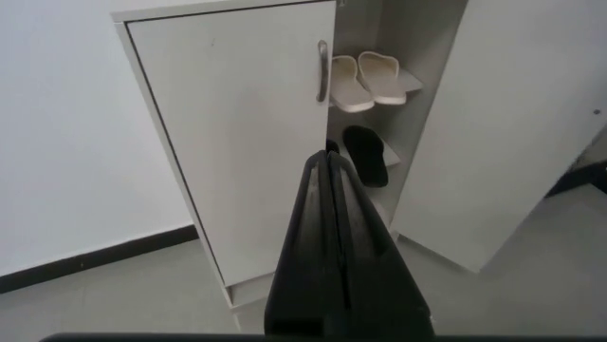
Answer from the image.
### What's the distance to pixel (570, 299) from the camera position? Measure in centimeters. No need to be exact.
88 centimeters

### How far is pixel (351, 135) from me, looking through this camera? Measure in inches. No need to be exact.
31 inches

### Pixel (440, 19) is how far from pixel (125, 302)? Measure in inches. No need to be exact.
39 inches

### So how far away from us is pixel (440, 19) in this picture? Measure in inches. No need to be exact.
20 inches

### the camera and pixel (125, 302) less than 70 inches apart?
yes

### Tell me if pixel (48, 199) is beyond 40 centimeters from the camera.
yes

